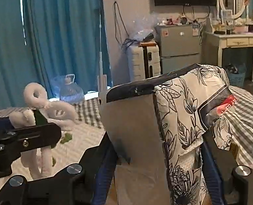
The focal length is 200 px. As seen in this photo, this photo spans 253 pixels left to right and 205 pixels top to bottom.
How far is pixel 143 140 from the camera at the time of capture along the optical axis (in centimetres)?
8.8

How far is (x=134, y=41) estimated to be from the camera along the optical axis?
75.01 inches

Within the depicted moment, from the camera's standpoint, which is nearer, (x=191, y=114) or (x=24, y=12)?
(x=191, y=114)

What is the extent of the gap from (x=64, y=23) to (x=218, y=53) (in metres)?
1.67

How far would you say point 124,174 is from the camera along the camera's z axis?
0.344 feet

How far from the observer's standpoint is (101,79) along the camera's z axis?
2.18m

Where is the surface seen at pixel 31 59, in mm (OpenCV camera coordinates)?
(-1109, -447, 2114)

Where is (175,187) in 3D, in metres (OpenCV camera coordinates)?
(0.021, 0.040, 0.087)

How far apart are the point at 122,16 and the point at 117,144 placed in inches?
83.68

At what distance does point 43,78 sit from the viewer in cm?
223.2

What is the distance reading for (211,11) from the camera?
196.3 centimetres

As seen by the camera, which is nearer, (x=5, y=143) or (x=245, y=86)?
(x=5, y=143)

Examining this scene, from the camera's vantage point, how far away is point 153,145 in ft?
0.28

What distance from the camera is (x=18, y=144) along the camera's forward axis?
124 millimetres

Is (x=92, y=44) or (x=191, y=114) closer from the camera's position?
(x=191, y=114)

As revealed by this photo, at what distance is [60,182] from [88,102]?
2.176ft

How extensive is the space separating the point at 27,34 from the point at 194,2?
188.4 cm
